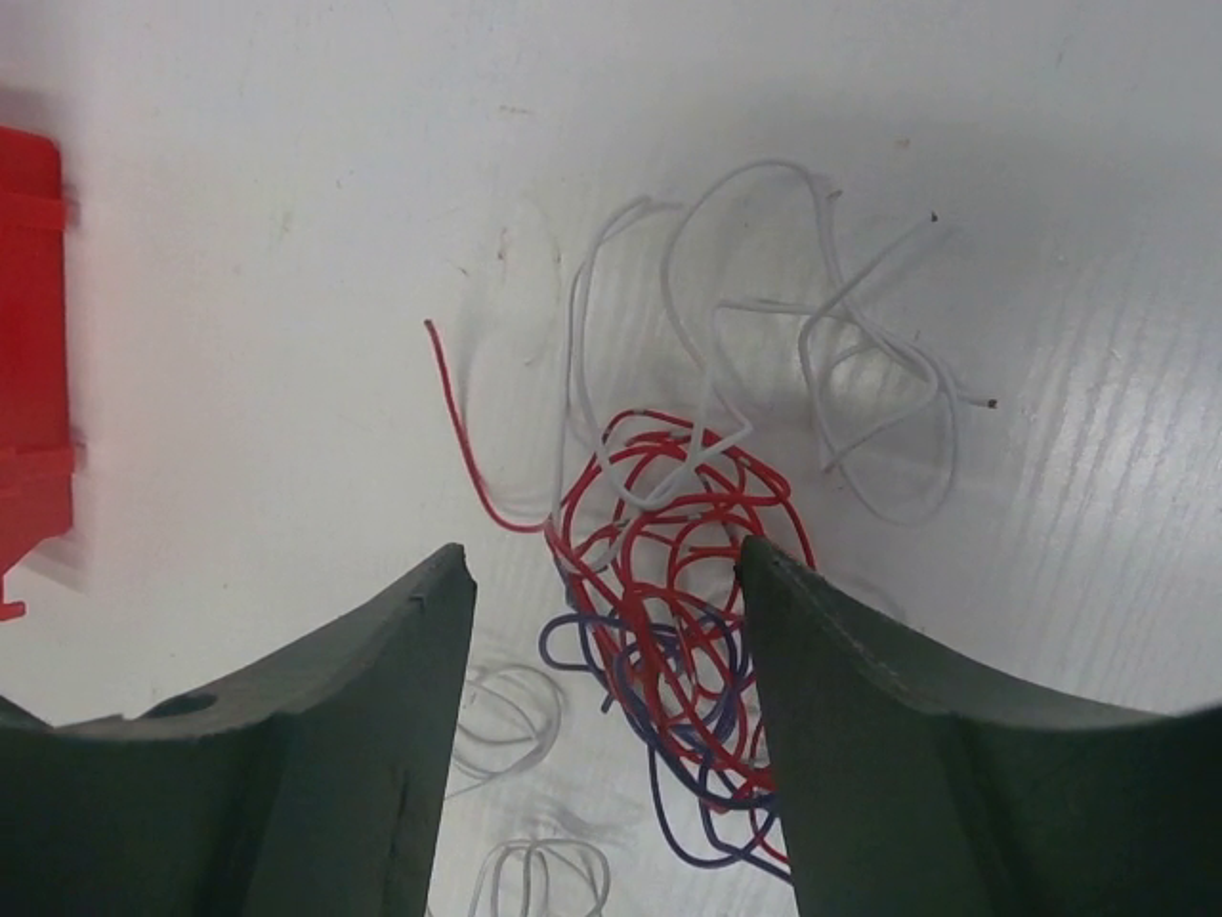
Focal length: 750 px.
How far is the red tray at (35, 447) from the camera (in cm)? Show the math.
Real size ≈ 14.6 cm
Edge pixels: (37, 138), (37, 543)
Size in pixels = 543 − 138 = 405 px
Depth = focal length × real size / size in pixels = 750 × 14.6 / 405 = 27.0 cm
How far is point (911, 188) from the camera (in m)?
0.159
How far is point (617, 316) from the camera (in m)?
0.189
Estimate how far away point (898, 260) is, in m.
0.161
